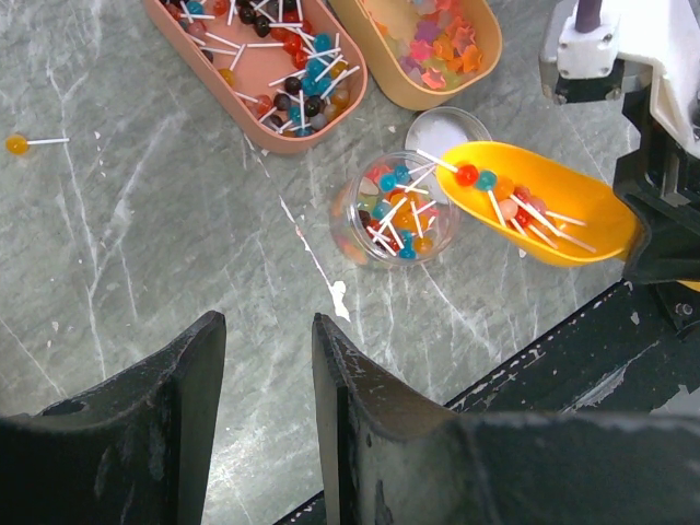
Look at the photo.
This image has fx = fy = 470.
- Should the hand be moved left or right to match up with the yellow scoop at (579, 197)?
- right
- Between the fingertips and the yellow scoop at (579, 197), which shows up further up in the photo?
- the yellow scoop at (579, 197)
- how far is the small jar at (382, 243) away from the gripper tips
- approximately 8.0 inches
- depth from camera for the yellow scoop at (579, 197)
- approximately 12.0 inches
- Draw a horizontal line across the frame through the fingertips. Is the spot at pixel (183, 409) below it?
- yes
